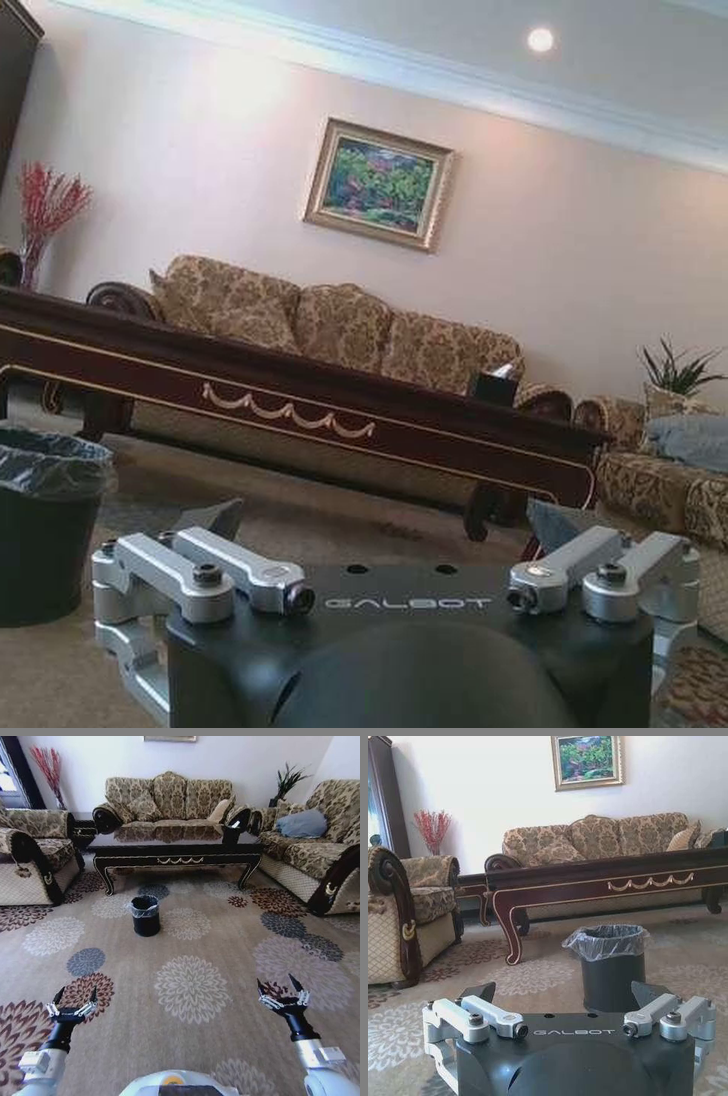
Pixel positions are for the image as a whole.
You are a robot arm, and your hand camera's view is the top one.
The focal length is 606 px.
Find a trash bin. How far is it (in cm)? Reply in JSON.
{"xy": [17, 524], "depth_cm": 88.4}
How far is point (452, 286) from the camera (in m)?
3.662
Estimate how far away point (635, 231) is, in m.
3.716
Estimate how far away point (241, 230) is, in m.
3.616
